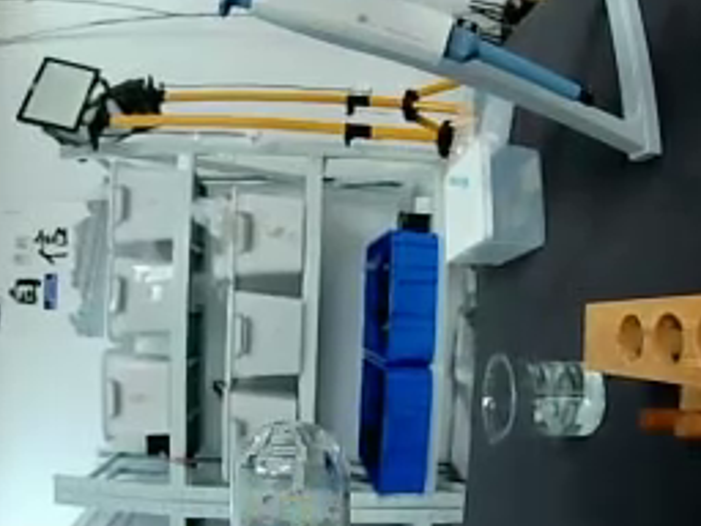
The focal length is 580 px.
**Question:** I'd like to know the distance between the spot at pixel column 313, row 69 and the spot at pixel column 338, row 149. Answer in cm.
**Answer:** 78.2

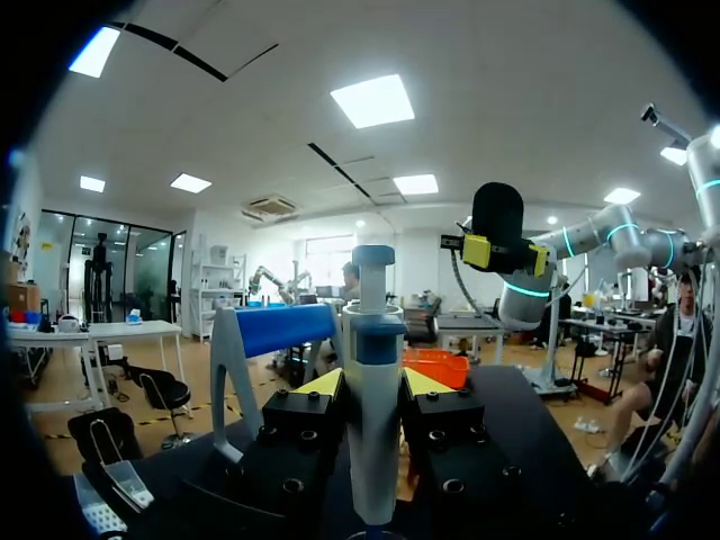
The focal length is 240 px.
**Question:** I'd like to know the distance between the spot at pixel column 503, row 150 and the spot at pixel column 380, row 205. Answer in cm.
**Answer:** 248.6

